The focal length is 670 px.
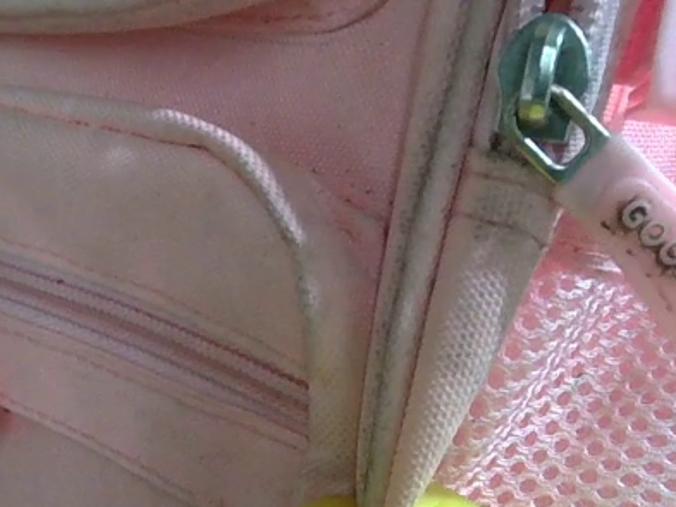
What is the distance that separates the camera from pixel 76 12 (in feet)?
0.356

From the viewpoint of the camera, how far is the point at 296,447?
0.091 metres

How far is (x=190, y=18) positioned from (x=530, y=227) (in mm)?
61

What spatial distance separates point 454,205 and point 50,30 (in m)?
0.080

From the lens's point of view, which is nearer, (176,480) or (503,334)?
(503,334)

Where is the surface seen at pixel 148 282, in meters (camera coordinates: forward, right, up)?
(0.102, -0.028, -0.004)

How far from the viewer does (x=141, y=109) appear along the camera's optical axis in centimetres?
10.3

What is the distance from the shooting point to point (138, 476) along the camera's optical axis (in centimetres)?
10.8

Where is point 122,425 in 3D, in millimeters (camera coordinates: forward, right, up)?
(109, -35, -28)

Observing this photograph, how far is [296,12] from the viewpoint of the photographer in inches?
3.82

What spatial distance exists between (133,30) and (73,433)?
68 mm

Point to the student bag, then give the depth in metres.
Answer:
(124, 317), 0.106 metres

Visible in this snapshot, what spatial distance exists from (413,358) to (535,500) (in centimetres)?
2.7

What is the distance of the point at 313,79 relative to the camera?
0.315 ft

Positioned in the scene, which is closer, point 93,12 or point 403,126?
point 403,126

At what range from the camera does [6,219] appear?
0.116 m

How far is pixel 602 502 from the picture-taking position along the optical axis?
3.20 inches

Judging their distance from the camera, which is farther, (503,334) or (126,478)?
(126,478)
